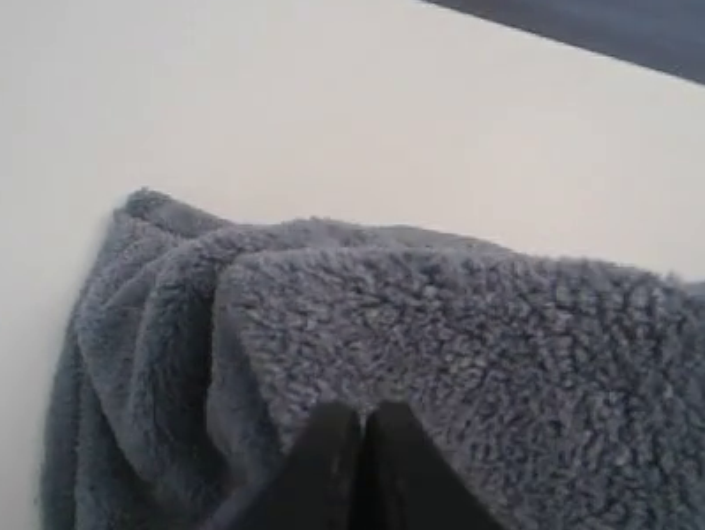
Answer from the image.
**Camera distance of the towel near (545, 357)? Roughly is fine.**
15 cm

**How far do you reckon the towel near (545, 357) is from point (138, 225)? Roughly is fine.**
19 cm

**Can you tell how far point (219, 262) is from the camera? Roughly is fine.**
20 cm

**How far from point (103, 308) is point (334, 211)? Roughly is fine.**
8 cm

